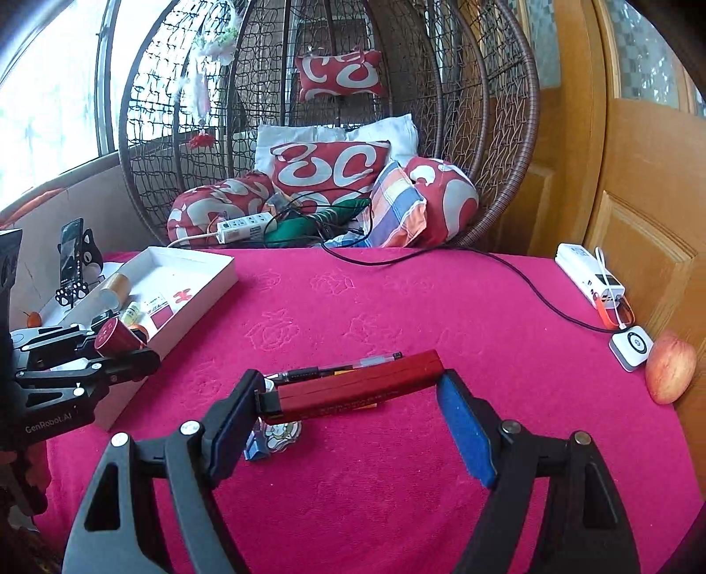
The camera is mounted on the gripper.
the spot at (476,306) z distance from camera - 32 cm
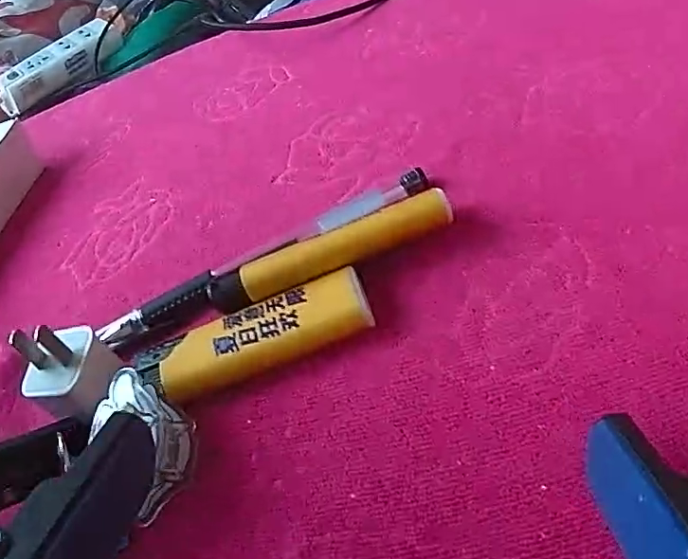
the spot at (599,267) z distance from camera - 16 cm
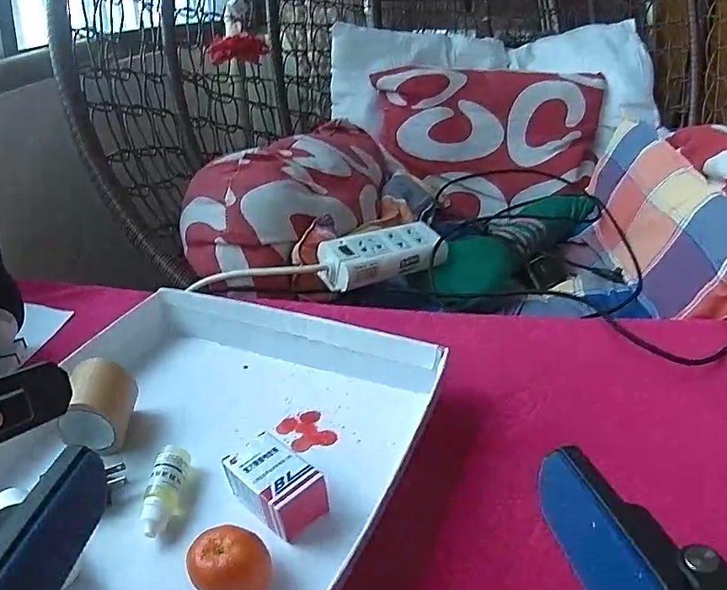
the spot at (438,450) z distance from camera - 31 cm
